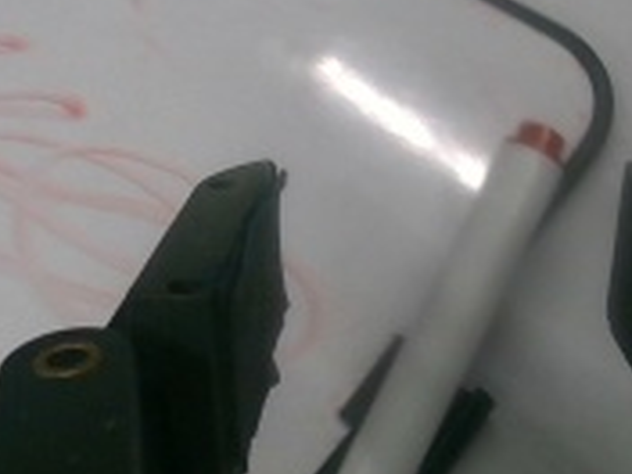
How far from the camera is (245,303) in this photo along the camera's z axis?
86 mm

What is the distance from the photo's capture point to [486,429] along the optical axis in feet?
0.398

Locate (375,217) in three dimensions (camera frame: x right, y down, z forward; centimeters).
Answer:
(1.1, -0.4, 13.6)

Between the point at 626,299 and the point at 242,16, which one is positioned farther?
the point at 242,16

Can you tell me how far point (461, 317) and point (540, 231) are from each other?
0.071 feet

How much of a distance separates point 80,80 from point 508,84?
0.279 ft

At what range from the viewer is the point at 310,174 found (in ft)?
0.464

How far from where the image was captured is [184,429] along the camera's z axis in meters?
0.077

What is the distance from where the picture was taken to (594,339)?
0.123m

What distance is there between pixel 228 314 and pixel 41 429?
0.068ft

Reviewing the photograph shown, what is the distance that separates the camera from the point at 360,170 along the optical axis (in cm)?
14.0

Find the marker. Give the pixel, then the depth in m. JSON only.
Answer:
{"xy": [454, 342], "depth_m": 0.123}

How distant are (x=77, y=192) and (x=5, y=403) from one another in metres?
0.088

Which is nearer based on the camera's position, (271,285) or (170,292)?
(170,292)

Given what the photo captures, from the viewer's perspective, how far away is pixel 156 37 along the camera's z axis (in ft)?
0.529

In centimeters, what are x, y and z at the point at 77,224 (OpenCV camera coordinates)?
(-4.3, -0.2, 14.7)

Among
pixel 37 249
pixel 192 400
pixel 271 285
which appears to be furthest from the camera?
pixel 37 249

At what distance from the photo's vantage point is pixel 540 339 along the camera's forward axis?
0.125 meters
